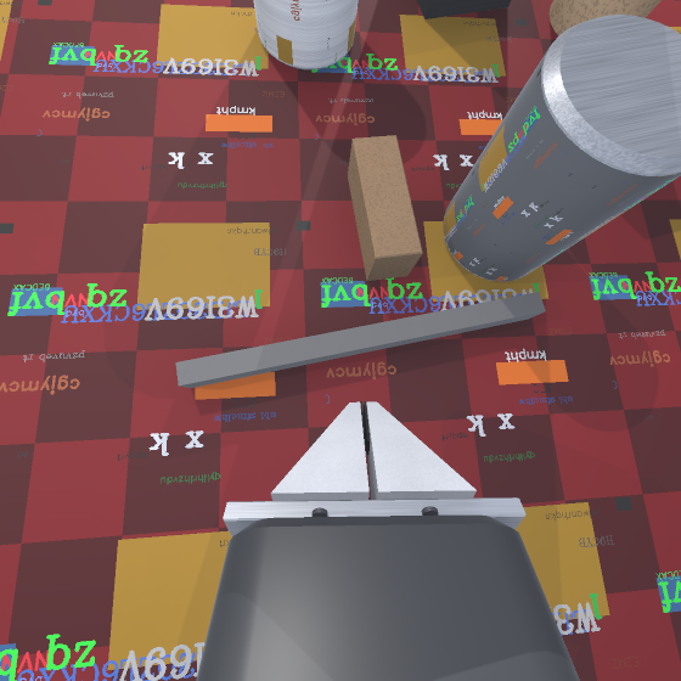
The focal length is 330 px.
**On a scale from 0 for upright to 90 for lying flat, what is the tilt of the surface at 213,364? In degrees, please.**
~90°

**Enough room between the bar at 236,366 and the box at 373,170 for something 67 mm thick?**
No

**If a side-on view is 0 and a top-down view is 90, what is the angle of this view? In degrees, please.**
~77°

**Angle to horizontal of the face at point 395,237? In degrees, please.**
~0°

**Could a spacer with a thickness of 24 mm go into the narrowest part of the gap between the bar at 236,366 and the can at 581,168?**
No

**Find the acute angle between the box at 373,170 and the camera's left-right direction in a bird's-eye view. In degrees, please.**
~81°

